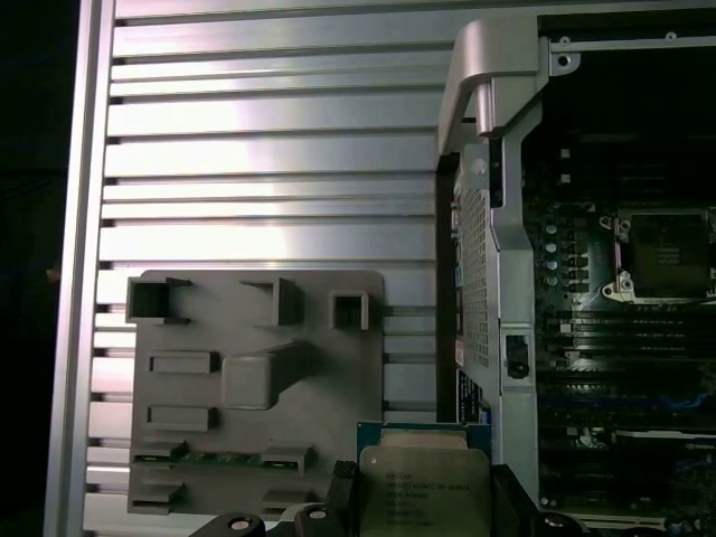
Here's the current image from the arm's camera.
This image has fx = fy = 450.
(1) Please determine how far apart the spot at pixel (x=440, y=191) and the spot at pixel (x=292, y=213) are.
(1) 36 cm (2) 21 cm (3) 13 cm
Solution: 3
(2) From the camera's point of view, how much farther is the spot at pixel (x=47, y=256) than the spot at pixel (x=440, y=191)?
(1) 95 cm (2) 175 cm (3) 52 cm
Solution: 1
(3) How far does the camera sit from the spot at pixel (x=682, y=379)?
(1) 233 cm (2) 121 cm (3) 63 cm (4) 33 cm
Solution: 4
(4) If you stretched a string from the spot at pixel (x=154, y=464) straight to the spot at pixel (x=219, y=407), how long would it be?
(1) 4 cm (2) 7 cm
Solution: 2
